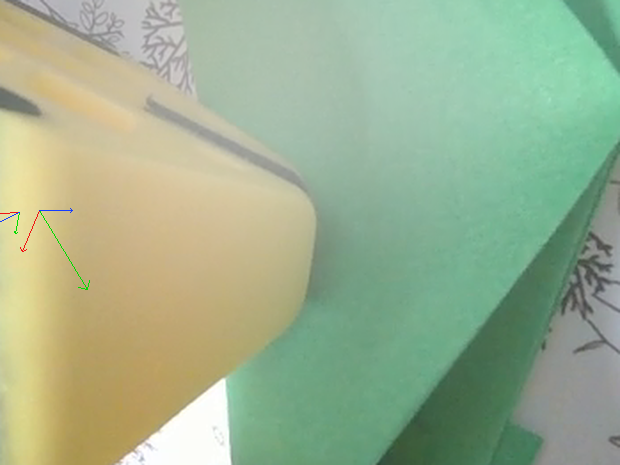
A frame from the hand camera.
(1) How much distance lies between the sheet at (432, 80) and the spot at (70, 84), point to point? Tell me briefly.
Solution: Approximately 37 mm.
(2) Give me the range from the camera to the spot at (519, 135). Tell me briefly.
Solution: Approximately 70 mm.
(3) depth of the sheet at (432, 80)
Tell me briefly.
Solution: Close to 74 mm.
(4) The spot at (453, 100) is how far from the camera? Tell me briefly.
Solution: The depth is 73 mm.
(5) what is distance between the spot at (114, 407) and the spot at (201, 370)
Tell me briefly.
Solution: 11 mm
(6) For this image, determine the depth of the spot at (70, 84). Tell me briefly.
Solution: Close to 61 mm.
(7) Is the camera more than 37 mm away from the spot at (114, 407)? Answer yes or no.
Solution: yes
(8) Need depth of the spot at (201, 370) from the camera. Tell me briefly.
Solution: 66 mm.
